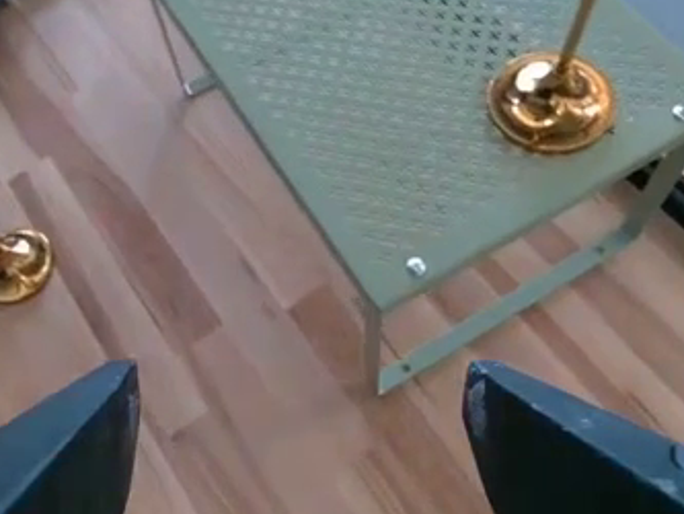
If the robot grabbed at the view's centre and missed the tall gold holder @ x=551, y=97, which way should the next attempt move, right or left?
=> right
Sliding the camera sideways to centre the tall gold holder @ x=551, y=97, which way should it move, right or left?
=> right
